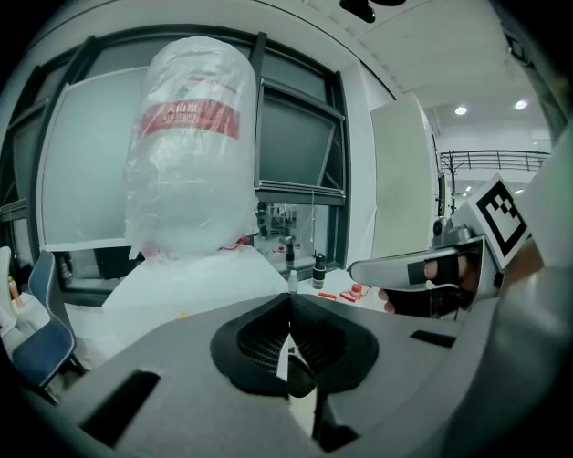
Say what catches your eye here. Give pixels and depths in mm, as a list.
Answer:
- bottle (191, 140): 151 mm

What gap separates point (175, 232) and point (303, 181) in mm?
1224

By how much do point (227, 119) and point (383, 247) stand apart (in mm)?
1185

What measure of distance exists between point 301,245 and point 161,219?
62.99 inches

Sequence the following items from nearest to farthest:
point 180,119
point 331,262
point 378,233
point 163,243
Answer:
point 180,119, point 163,243, point 378,233, point 331,262

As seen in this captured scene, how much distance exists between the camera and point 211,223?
199mm

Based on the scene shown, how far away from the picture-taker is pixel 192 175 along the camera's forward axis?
6.44 inches

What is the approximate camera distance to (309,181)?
50.94 inches

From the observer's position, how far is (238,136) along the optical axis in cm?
20.8

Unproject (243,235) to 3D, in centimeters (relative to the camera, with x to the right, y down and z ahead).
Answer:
(-10.0, 1.6, 30.9)

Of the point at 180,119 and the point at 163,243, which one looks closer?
the point at 180,119

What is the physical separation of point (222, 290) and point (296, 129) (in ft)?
4.227

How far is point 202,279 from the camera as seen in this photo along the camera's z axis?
185 millimetres

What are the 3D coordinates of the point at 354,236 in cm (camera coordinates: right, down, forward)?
(61.8, 7.2, 117.7)

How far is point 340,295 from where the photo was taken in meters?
0.734

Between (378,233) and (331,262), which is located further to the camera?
(331,262)

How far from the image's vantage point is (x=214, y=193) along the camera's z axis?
193 mm

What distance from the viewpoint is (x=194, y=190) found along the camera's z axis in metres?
0.170
